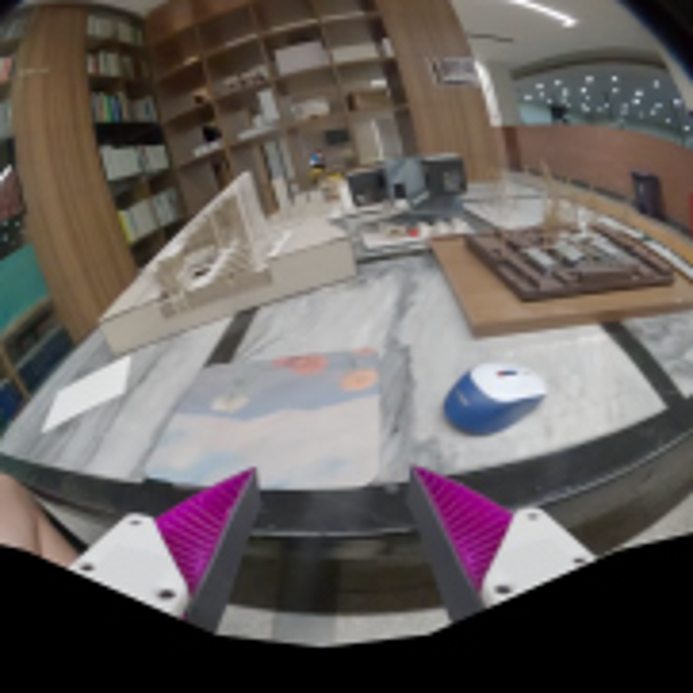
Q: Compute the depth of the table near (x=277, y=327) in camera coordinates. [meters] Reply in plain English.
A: The table near (x=277, y=327) has a depth from the camera of 0.54 m.
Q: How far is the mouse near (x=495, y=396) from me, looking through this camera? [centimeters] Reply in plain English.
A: The mouse near (x=495, y=396) appears at a camera distance of 27 cm.
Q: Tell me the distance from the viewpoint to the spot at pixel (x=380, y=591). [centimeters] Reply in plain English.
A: From the viewpoint of this photo, the spot at pixel (x=380, y=591) is 51 cm away.
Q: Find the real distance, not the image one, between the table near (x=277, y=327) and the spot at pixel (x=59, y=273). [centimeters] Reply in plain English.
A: The distance separating the table near (x=277, y=327) and the spot at pixel (x=59, y=273) is roughly 152 cm.
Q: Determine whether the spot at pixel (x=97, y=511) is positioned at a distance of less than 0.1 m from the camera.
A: nope
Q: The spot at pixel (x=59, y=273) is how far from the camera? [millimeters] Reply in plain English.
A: The spot at pixel (x=59, y=273) has a depth from the camera of 1189 mm.
